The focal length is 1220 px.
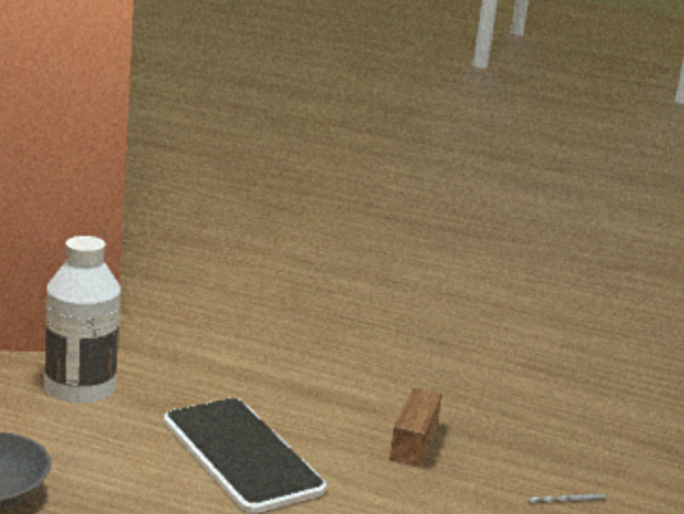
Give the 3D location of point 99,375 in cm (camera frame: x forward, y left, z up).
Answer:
(99.0, 19.6, -9.5)

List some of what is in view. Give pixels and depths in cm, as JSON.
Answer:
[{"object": "block", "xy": [416, 428], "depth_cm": 95.1}, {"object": "bottle", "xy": [82, 325], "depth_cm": 96.6}, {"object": "phone", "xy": [244, 456], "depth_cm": 92.9}]

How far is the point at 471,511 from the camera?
908mm

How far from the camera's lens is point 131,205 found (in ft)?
4.660

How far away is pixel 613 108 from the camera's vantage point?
6.900ft

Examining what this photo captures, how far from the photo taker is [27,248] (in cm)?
102.7

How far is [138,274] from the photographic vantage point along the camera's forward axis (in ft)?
4.065

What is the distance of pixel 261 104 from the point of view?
1.883 metres

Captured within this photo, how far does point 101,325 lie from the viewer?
0.973 m

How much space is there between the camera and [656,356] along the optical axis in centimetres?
119.1
